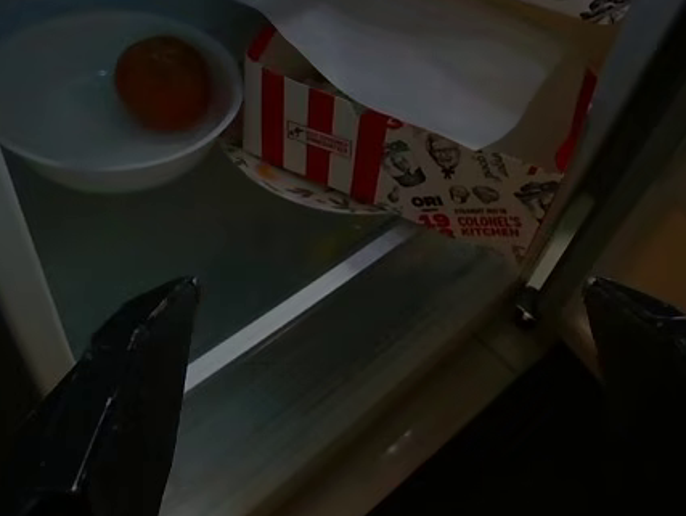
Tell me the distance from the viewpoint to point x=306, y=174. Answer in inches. 17.5 inches.
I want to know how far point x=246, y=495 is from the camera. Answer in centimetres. 53.2 centimetres.
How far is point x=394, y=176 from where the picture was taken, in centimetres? 41.6 centimetres.
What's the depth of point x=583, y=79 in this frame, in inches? 13.5 inches.
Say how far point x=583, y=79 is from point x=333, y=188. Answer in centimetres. 18.0 centimetres.
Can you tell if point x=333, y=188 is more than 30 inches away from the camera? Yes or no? No.
